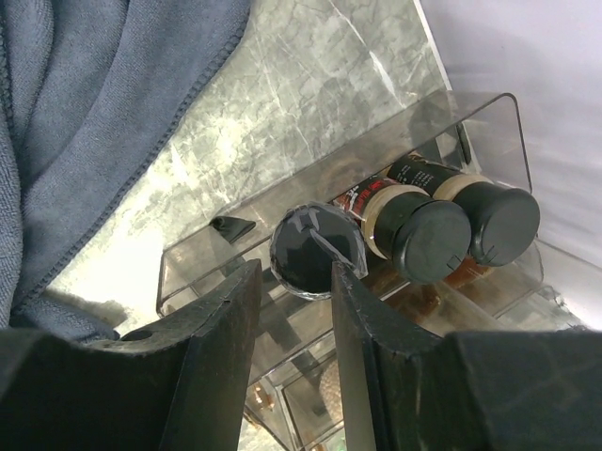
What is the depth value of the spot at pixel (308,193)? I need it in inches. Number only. 8.5
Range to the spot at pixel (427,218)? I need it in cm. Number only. 15.9
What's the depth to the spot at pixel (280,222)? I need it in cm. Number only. 15.8
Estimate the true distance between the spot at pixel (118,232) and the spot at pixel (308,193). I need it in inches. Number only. 4.7
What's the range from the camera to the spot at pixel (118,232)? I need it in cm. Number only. 22.3
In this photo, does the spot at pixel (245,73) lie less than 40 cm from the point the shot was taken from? Yes
